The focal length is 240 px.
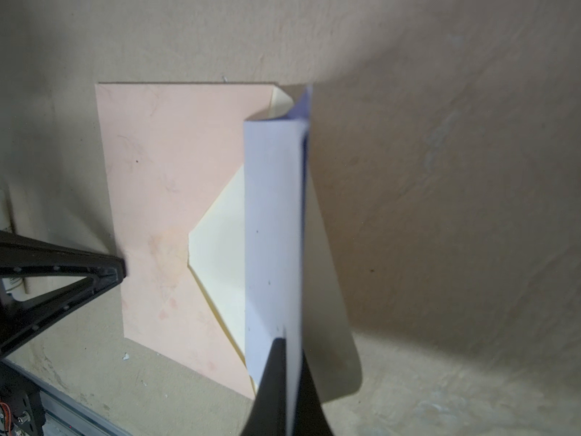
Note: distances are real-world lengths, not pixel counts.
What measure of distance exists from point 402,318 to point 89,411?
0.31 m

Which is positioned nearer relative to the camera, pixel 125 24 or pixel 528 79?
pixel 528 79

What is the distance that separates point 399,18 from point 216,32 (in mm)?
73

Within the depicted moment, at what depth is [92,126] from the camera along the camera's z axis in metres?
0.15

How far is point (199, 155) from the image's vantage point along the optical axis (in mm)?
122

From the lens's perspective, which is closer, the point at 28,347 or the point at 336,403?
the point at 336,403

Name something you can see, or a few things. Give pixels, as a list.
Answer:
- letter (272,226)

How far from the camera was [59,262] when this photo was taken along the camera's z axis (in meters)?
0.14

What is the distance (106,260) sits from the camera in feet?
0.51

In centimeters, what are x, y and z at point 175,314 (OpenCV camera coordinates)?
(-7.4, 5.8, 15.7)

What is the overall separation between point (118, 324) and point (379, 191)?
0.20 meters

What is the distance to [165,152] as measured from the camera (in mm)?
130

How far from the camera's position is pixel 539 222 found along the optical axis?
0.08 meters

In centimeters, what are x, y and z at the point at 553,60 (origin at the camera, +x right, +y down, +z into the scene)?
(7.6, -4.2, 7.1)

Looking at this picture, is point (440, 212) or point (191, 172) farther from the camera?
point (191, 172)

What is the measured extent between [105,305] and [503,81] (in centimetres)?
25.5

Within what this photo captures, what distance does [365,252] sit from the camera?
0.10 metres

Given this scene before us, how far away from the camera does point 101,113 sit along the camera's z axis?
141mm
